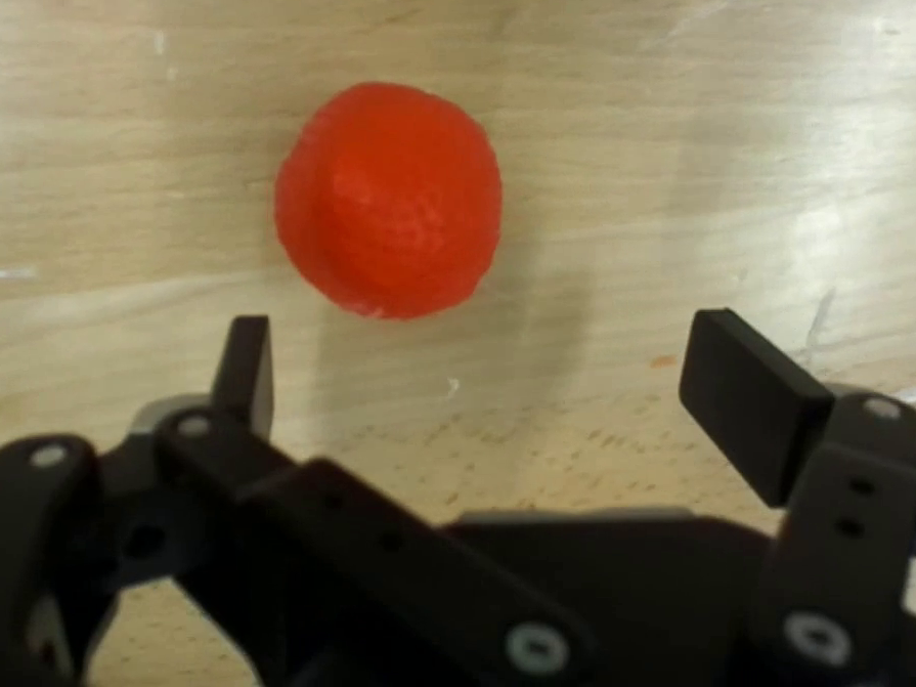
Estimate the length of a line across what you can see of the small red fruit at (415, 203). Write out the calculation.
Real size ≈ 4.4 cm
Edges: (275, 191), (501, 211)
Size in pixels = √((501 - 275)² + (211 - 191)²) = 227 px
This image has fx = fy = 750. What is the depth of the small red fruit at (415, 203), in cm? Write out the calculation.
Distance = focal length · real size / size in pixels = 750 · 4.4 / 227 = 14.5 cm
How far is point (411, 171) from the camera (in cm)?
13.3
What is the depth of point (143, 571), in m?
0.107
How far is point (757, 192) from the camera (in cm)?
16.6
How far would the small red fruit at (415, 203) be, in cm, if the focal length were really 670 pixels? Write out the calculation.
Distance = focal length · real size / size in pixels = 670 · 4.4 / 227 = 13.0 cm
